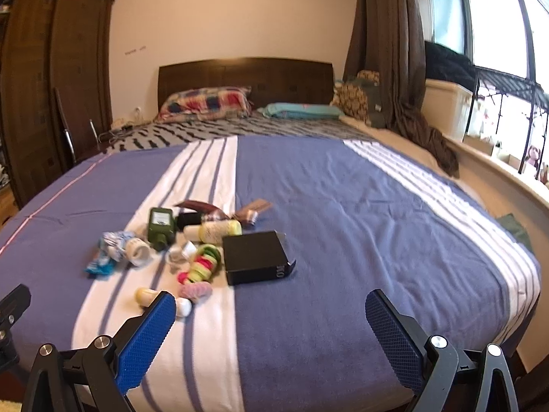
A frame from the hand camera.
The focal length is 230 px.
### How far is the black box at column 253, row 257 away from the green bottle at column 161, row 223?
161 mm

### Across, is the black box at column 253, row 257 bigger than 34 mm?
yes

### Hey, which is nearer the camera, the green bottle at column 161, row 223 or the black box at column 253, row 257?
the black box

